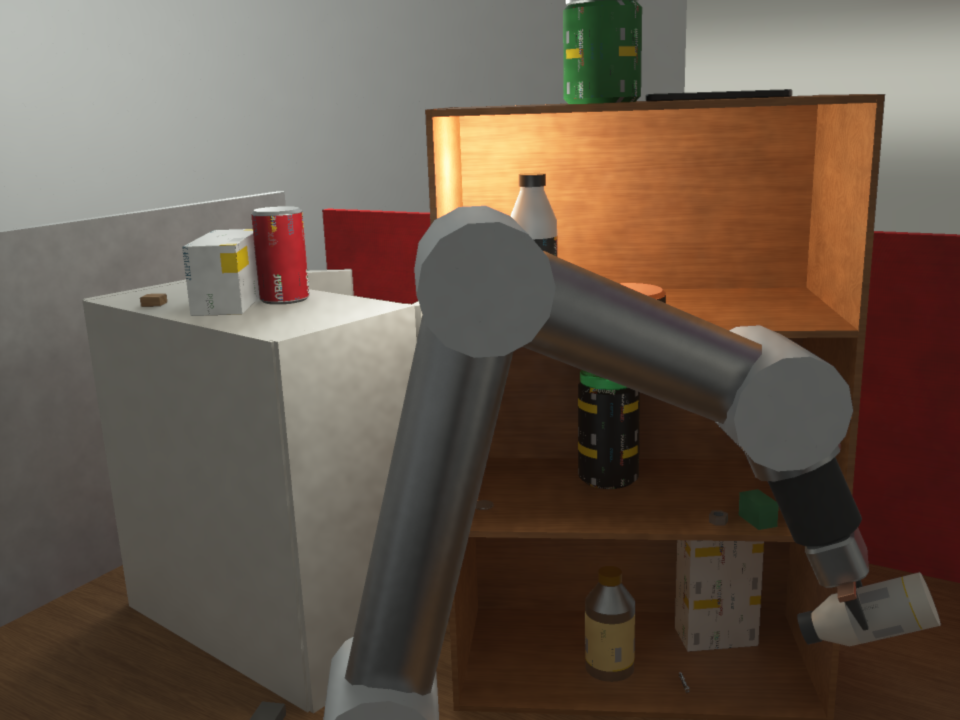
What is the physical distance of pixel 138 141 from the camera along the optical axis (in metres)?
3.515

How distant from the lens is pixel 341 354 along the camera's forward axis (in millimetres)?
1100

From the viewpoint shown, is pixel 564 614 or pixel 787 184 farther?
pixel 564 614

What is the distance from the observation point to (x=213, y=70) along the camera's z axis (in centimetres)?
367.3

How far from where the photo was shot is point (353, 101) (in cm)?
415.6

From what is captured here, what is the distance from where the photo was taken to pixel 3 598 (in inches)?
59.39

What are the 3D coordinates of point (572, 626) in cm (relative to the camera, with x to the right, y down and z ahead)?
(13.1, 37.8, 131.0)

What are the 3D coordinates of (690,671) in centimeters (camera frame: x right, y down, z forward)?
(27.3, 40.5, 119.9)

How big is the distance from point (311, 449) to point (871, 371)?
85.2cm

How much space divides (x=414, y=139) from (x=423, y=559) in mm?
3856

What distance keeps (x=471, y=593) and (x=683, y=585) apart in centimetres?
28.9

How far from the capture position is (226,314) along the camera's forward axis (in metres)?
1.167

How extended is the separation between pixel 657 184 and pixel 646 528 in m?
0.432

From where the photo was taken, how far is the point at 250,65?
3.779 meters

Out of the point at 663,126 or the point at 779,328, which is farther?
the point at 663,126

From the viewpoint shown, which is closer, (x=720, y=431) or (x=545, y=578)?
(x=720, y=431)

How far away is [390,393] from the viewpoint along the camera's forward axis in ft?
3.853
